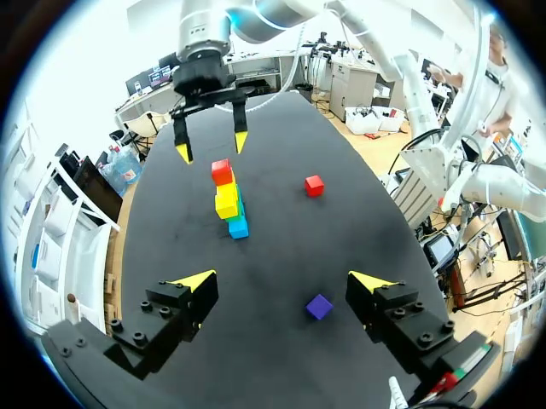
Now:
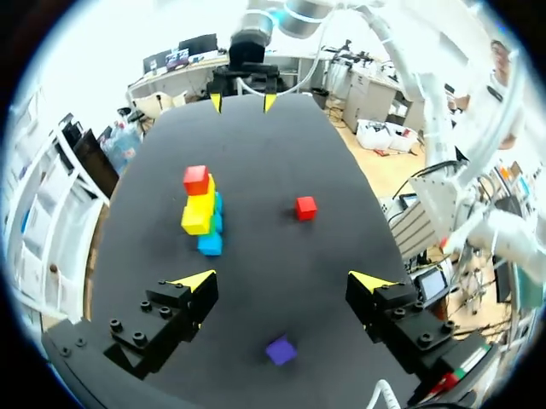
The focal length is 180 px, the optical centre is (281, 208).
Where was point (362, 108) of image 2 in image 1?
[347, 96]
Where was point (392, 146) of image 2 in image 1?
[381, 128]
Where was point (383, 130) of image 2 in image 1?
[370, 114]
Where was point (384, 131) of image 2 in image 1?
[371, 115]
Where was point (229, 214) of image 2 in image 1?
[248, 201]
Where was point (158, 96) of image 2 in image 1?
[149, 115]
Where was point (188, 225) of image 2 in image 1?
[221, 208]
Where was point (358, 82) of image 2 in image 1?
[339, 71]
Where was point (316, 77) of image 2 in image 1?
[298, 73]
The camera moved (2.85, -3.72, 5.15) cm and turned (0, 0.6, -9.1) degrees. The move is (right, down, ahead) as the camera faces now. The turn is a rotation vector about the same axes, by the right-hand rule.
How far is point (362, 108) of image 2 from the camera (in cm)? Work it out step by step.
Same point in image 1: (347, 96)
Lens distortion: too large to triangulate
Depth: about 161.7 cm
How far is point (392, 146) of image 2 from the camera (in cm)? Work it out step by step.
Same point in image 1: (381, 128)
Lens distortion: too large to triangulate
Depth: about 179.2 cm
